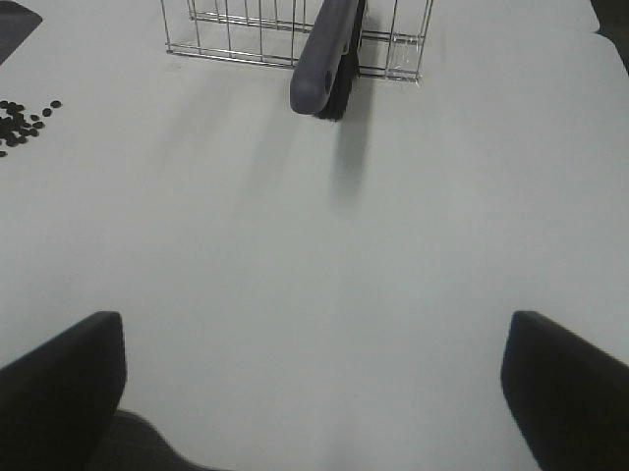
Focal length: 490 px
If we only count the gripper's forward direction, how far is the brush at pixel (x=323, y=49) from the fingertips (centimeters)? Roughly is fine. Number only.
28
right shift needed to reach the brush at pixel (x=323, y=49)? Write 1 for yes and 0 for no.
1
